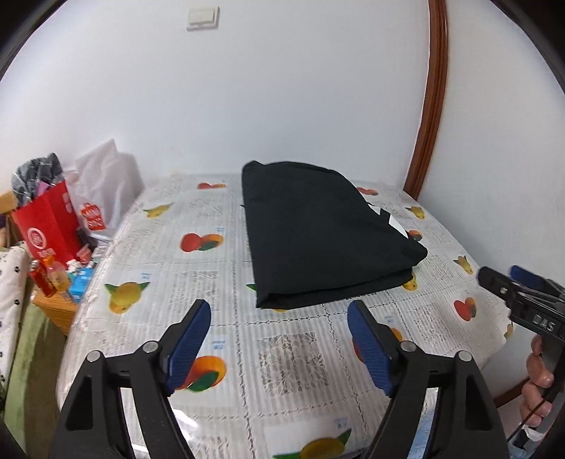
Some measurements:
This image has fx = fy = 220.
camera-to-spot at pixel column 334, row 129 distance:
62.4 centimeters
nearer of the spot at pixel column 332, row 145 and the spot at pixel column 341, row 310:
the spot at pixel column 341, row 310
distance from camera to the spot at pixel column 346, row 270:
30.2 centimeters
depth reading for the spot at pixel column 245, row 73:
47.4 centimeters
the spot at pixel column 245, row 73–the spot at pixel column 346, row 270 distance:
58.2 centimeters
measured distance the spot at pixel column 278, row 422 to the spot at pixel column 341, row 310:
17.6 centimeters
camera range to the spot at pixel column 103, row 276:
28.5 centimeters
